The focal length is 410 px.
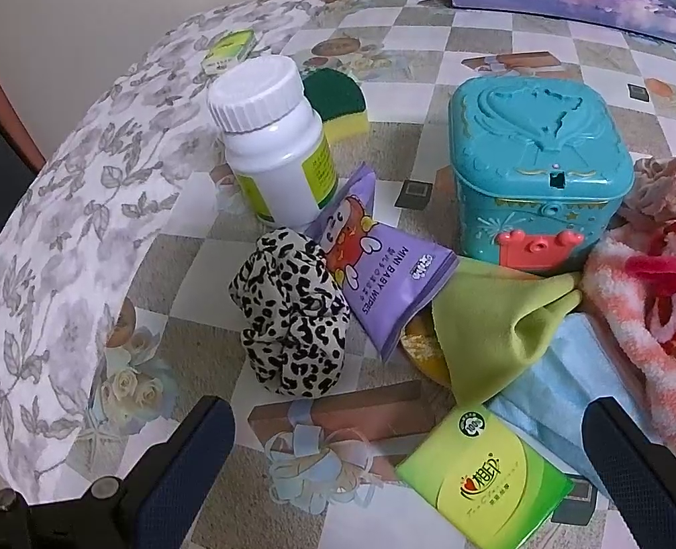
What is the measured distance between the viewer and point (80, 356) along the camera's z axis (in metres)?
0.259

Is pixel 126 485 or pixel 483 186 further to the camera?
pixel 483 186

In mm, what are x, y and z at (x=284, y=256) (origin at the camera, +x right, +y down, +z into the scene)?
(-29, -10, 221)

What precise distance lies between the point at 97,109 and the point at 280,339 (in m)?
0.501

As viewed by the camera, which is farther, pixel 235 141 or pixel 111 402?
pixel 111 402

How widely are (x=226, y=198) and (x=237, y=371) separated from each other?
13.7cm

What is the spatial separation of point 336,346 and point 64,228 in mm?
331

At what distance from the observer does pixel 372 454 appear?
0.182 metres

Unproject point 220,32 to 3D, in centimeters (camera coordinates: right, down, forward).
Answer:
(-18.3, -34.4, 50.6)

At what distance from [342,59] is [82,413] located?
1.255ft

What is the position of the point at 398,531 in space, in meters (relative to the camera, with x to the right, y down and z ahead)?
(0.023, 0.117, 0.160)

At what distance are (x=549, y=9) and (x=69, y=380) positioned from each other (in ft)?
1.922

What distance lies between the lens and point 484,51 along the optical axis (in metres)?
0.338

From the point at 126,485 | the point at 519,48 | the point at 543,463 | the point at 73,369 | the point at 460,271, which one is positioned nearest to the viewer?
the point at 126,485

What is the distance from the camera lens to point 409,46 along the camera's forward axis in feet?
1.198

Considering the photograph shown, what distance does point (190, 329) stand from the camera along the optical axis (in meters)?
0.245

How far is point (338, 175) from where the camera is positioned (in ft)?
0.932

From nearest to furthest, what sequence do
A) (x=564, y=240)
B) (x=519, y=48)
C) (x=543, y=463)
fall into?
1. (x=543, y=463)
2. (x=564, y=240)
3. (x=519, y=48)

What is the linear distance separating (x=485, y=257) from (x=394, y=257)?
4.6cm

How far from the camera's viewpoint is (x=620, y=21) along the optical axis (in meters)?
0.324

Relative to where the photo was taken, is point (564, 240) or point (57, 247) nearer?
point (564, 240)

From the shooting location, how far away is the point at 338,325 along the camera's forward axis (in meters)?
0.192

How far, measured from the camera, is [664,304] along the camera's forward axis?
0.449 feet
